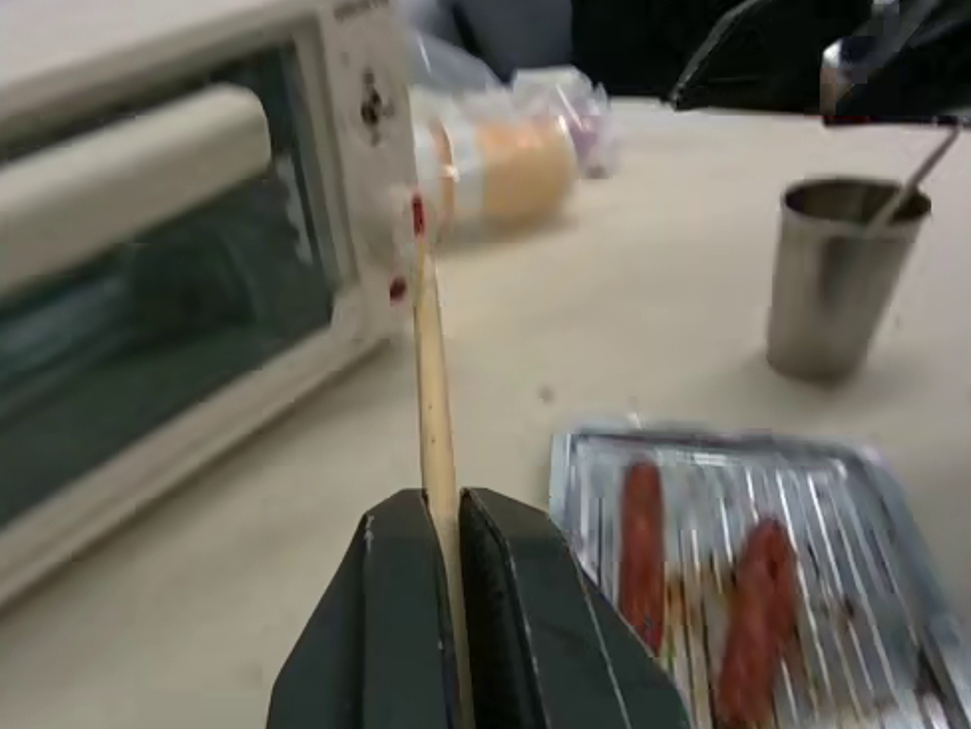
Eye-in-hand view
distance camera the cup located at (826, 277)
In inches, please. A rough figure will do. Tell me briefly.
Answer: The cup located at (826, 277) has a depth from the camera of 14in.
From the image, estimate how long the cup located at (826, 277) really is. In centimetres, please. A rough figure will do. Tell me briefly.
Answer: At its longest, the cup located at (826, 277) measures roughly 10cm.
